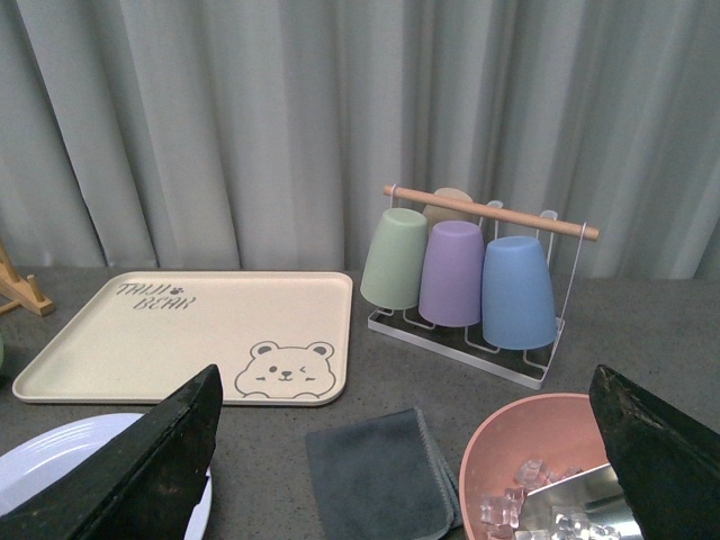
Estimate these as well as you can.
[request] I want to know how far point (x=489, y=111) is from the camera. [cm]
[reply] 62.8 centimetres
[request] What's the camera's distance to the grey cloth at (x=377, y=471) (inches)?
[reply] 15.9 inches
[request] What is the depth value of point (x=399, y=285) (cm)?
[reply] 53.2 centimetres
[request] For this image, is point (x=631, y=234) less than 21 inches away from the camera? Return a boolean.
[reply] False
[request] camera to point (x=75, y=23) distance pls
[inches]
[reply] 22.0 inches
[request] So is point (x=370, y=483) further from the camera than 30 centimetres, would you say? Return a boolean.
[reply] True
